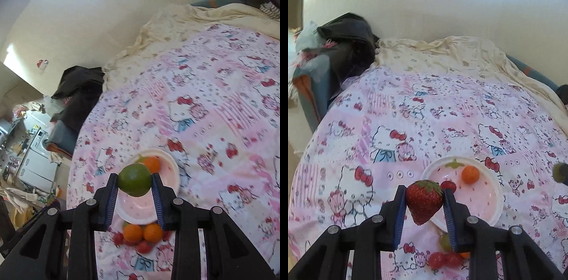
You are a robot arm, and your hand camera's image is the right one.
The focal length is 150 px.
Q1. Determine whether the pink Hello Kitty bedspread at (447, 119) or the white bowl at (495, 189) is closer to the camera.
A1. the white bowl

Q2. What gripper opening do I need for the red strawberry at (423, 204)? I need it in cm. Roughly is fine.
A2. 3 cm

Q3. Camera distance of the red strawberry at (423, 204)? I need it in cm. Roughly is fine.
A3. 10 cm

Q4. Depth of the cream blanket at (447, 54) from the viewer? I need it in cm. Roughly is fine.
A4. 111 cm

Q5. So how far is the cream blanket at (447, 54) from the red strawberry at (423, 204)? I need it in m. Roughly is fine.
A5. 1.39 m

